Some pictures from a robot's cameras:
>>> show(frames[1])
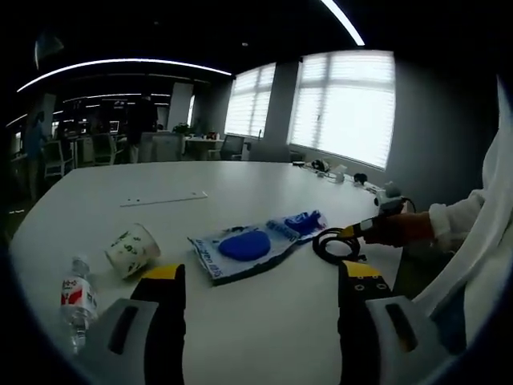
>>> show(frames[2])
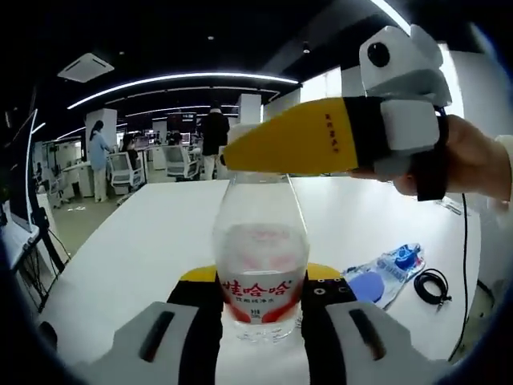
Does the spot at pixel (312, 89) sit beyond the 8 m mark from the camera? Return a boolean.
False
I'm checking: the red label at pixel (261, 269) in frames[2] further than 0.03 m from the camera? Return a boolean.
True
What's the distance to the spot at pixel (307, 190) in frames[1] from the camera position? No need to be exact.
0.81 m.
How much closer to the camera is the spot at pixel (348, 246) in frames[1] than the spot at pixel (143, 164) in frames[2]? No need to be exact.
2.47 m.
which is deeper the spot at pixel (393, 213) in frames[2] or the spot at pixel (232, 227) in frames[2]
The spot at pixel (393, 213) in frames[2].
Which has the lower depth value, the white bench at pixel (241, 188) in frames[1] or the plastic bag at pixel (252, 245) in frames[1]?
The plastic bag.
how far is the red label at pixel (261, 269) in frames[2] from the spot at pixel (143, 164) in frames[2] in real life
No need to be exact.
3.75 m.
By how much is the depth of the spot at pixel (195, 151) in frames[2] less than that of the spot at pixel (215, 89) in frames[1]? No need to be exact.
1.97 m.
